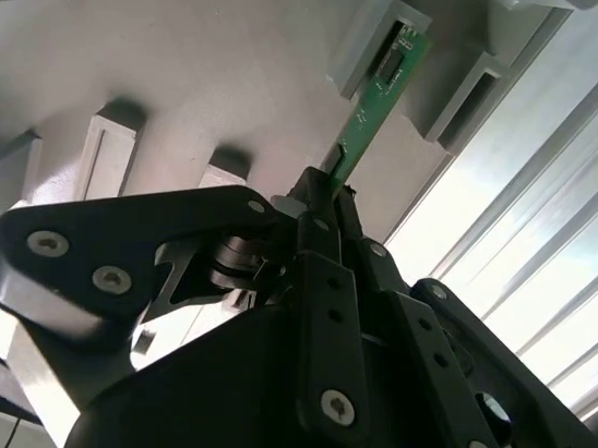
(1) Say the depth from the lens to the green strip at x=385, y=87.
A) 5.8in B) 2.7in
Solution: A
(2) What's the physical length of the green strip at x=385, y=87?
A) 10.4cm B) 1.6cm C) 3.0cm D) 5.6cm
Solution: D
